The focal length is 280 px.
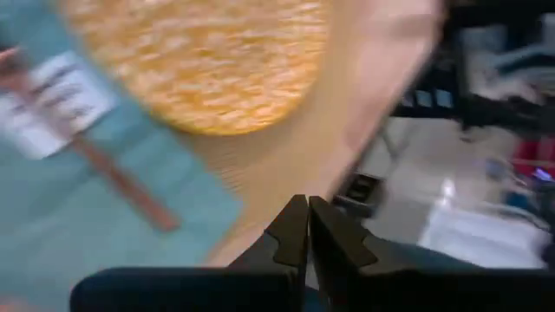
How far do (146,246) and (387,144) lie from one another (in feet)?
6.987

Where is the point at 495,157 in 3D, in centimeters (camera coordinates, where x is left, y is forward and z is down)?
(-304.0, 391.1, -2.2)

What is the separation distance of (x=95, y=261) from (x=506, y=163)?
5.121 metres

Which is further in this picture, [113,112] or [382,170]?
[382,170]

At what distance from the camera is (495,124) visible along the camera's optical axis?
620 millimetres

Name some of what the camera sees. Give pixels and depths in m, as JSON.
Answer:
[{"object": "copper-coloured utensil", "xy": [121, 184], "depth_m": 0.184}]

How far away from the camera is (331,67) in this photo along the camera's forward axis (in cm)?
32.6

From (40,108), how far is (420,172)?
9.450ft

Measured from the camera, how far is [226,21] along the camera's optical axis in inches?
8.72

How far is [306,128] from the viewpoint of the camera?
0.312 meters

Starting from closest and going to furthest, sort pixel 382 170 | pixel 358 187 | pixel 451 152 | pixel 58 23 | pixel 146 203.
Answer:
pixel 58 23 → pixel 146 203 → pixel 358 187 → pixel 382 170 → pixel 451 152

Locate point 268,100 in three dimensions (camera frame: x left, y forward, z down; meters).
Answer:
(0.010, 0.253, -0.053)

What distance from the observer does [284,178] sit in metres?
0.298

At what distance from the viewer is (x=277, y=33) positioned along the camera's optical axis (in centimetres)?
25.6

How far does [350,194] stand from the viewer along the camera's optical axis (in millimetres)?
342

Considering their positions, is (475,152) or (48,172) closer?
(48,172)

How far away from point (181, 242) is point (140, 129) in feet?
0.312

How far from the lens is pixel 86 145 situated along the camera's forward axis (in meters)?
0.167
